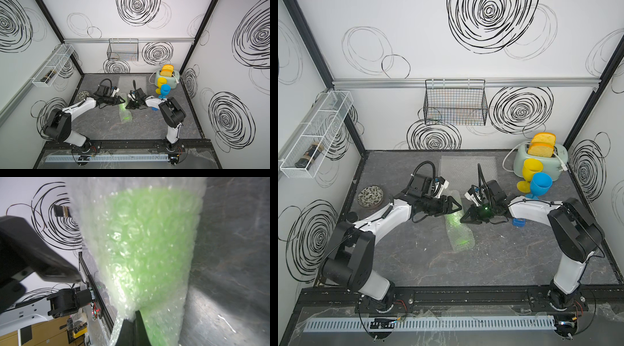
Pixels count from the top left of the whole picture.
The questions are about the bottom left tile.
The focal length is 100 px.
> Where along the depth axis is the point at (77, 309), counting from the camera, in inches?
14.0 inches
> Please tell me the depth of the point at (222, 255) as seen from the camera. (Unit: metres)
0.088 metres
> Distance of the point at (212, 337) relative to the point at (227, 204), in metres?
0.119 metres
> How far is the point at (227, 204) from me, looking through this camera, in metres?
0.081 metres
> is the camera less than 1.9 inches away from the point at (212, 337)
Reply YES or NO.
NO
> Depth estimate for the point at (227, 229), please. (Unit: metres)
0.083 metres
